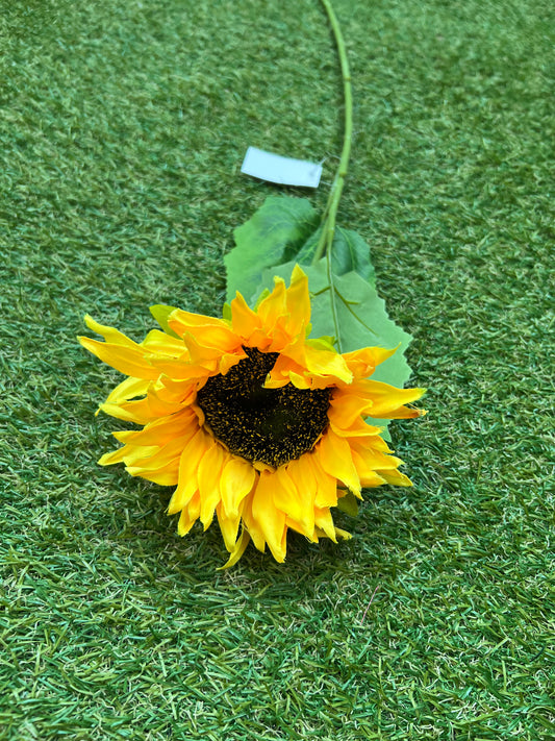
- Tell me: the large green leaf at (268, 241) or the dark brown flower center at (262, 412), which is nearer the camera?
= dark brown flower center
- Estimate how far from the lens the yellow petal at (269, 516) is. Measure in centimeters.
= 42.0
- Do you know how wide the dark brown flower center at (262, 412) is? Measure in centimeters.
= 5.5
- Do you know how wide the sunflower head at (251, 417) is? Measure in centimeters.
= 15.2
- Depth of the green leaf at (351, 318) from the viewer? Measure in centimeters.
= 47.3
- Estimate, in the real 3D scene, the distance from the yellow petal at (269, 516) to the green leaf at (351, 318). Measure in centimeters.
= 11.0
